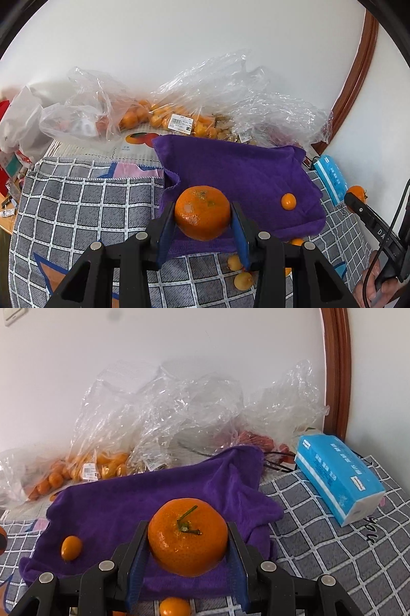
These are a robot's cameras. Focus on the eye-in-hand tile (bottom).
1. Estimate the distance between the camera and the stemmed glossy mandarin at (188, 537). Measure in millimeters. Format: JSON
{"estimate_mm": 92}
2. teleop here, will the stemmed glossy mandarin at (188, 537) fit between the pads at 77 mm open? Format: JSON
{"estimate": true}
